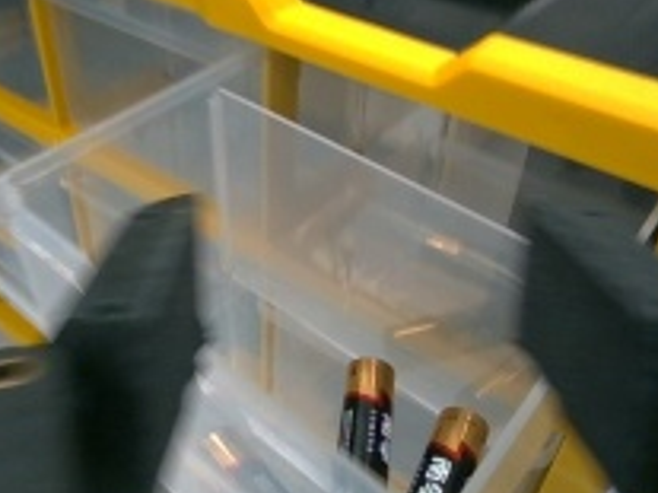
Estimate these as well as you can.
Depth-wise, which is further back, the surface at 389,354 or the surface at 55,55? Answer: surface at 55,55
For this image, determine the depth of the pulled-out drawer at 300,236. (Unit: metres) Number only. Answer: 0.205
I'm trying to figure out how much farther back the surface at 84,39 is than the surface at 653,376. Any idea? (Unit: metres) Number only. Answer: 0.191
